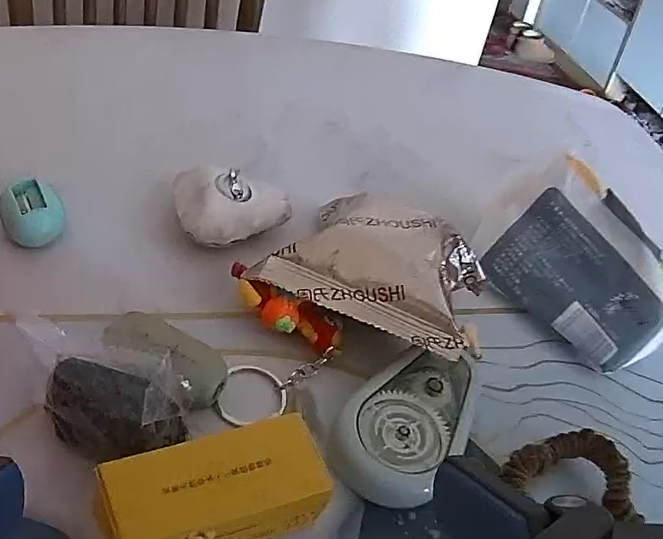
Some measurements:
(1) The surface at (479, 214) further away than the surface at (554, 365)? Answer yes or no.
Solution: yes
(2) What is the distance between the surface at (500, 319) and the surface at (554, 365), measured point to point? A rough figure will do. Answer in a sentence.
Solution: That's roughly 36mm.
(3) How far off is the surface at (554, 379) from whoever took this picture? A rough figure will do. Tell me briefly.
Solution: About 295mm from the camera.
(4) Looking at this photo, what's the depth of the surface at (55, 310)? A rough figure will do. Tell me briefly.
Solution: Approximately 255mm.
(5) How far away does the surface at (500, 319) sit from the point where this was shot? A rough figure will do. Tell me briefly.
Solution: Looks like 316mm.
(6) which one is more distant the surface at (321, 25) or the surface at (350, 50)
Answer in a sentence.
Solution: That's the surface at (321, 25).
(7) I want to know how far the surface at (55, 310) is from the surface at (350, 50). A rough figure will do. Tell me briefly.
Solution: Close to 345mm.
